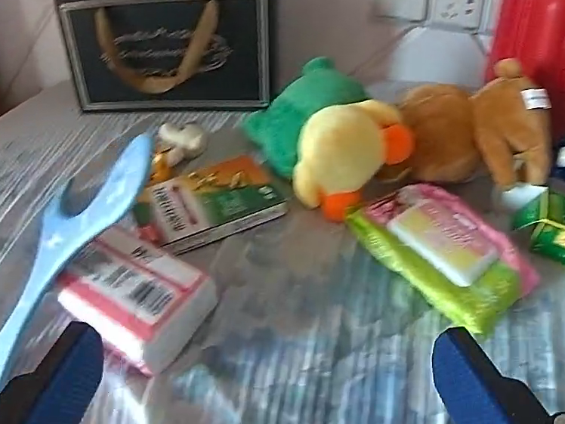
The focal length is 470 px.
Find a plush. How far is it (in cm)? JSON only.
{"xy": [347, 143], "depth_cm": 37.7}
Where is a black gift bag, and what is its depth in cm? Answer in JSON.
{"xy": [162, 37], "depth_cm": 53.0}
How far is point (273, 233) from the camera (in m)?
0.440
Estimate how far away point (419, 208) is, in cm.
41.3
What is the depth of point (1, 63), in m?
0.682
